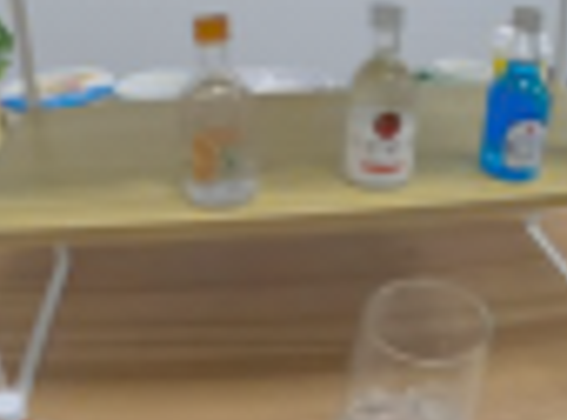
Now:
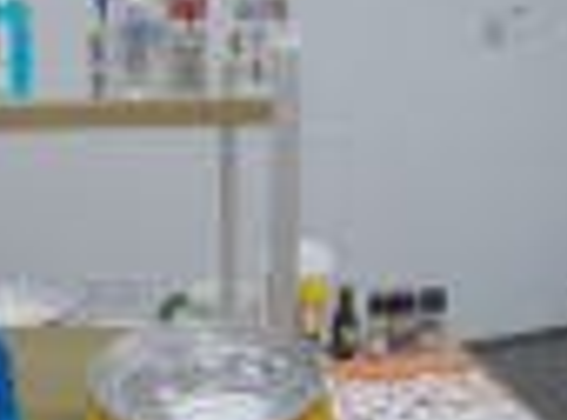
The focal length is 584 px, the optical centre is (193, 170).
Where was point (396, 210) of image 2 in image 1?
[497, 13]
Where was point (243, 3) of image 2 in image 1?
out of view
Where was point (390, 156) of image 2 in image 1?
out of view
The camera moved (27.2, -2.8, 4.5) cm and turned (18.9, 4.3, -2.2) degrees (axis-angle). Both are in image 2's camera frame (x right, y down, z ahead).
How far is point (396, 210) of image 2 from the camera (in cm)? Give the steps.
Same point in image 1: (497, 13)
Lens distortion: too large to triangulate
Estimated depth ≈ 214.6 cm
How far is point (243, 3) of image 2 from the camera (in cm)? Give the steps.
Same point in image 1: out of view, so can't triangulate
Estimated depth ≈ 202.6 cm
